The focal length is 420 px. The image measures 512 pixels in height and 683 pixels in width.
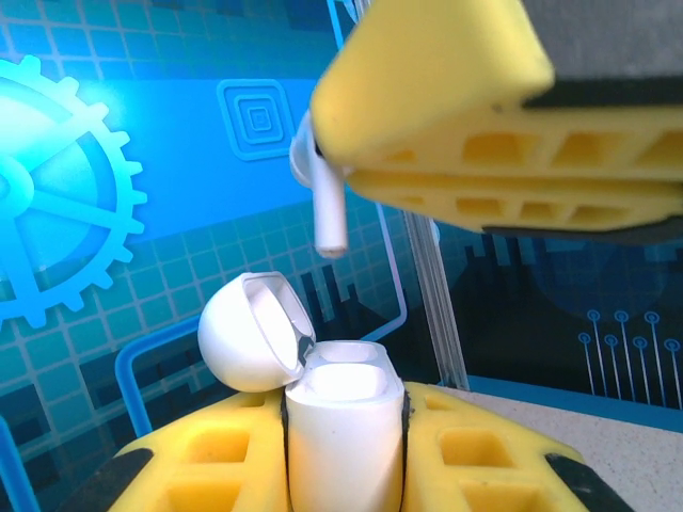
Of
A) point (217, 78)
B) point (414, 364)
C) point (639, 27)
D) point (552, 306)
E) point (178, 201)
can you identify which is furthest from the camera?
point (414, 364)

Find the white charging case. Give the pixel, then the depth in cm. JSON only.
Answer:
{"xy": [344, 428], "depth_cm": 6.4}

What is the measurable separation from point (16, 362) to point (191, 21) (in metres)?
0.459

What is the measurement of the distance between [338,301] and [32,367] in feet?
1.338

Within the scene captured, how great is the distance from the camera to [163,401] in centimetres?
49.1

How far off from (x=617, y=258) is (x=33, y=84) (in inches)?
29.57

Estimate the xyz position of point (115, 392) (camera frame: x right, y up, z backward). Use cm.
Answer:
(-25.2, -15.2, -45.9)

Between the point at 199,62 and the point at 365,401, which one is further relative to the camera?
the point at 199,62

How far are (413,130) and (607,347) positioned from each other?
0.705 meters

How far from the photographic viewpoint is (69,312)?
43.7 cm

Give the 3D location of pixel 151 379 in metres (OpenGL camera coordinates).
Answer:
(-0.224, -0.145, -0.484)

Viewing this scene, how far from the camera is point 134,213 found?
488 mm

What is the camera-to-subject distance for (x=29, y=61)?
0.432 meters

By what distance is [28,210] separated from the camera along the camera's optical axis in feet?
1.380

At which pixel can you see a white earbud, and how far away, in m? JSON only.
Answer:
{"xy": [329, 208], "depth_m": 0.070}

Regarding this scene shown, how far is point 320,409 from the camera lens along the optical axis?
0.065 meters

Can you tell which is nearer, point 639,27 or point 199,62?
point 639,27

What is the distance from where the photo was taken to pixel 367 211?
2.418 ft

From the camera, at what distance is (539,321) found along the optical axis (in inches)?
27.17
